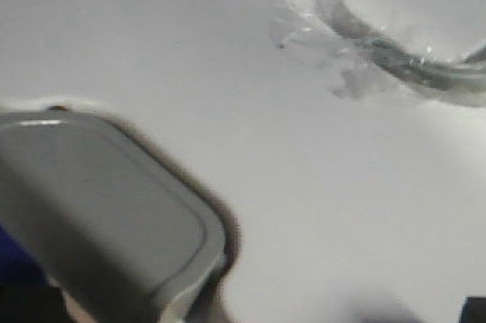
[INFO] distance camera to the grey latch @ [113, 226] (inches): 5.0
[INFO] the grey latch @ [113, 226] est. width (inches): 1.3
